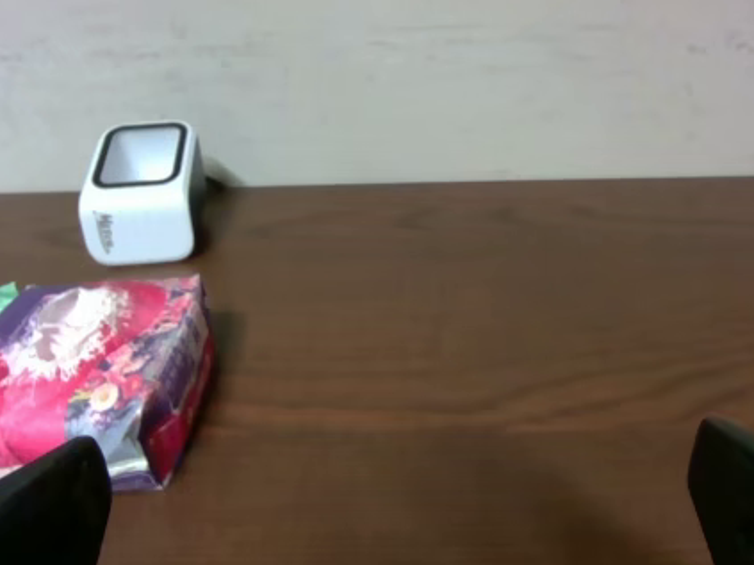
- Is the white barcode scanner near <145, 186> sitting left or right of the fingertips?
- Left.
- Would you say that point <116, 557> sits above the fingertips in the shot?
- No.
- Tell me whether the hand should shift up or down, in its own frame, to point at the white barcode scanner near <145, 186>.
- Down.
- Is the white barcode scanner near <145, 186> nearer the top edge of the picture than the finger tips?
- Yes.
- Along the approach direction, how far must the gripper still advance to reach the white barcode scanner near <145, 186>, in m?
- 0.377 m.
